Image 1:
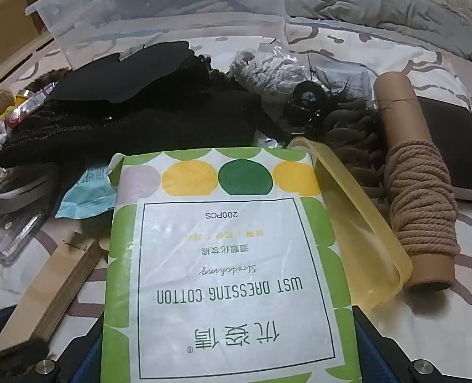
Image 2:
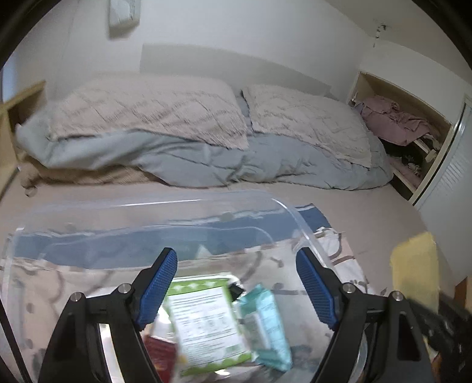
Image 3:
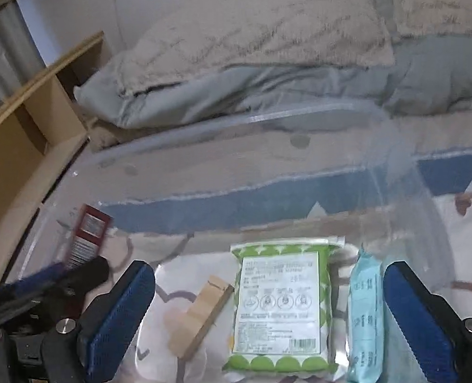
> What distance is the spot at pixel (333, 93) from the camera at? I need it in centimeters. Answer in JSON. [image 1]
{"answer_cm": 25.5}
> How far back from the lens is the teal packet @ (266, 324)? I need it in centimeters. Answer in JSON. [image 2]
{"answer_cm": 21.6}
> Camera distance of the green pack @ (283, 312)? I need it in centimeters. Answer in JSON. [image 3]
{"answer_cm": 27.7}
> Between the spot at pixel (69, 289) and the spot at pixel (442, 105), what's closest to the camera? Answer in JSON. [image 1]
{"answer": "spot at pixel (69, 289)"}
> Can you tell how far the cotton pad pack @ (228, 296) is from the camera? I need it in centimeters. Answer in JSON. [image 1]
{"answer_cm": 8.3}
